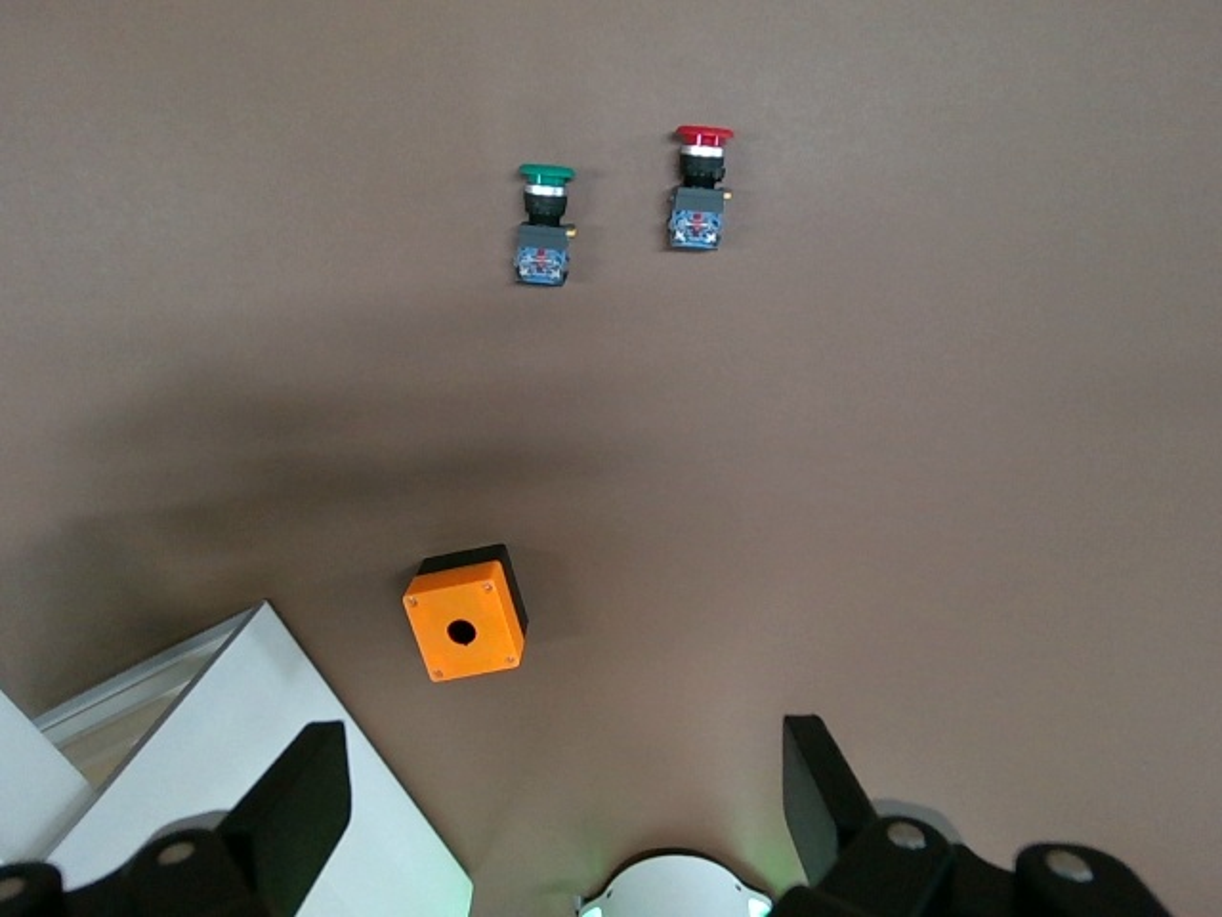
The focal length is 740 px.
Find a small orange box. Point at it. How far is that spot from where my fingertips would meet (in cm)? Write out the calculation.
Where the fingertips would meet: at (566, 730), depth ≈ 16.4 cm
Small orange box: at (464, 610), depth ≈ 55.4 cm
Ahead = object depth - fingertip depth = 55.4 - 16.4 = 39.0 cm
Right of the fingertips ≈ -10.2 cm
Down from the fingertips ≈ 5.2 cm
Distance = √(ahead² + right² + down²) = √(39.0² + (-10.2)² + 5.2²) = 40.6 cm
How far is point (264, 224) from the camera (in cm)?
52.4
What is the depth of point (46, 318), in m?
0.55
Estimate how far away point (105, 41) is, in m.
0.49
